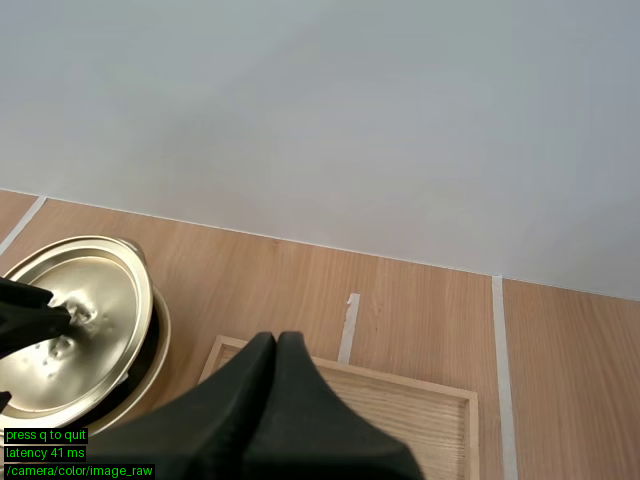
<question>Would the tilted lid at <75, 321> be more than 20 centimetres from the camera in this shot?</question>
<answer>Yes.</answer>
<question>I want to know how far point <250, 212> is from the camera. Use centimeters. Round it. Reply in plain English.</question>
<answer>Somewhere near 47 centimetres.</answer>
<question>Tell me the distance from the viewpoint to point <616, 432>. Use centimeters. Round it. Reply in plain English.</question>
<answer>I'd estimate 36 centimetres.</answer>
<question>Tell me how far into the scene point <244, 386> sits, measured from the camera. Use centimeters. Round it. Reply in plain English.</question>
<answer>Maybe 8 centimetres.</answer>
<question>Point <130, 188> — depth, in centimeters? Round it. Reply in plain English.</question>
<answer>48 centimetres from the camera.</answer>
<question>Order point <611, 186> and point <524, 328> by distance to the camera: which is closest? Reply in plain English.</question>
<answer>Point <611, 186>, I think.</answer>
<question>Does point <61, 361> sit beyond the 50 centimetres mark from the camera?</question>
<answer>No.</answer>
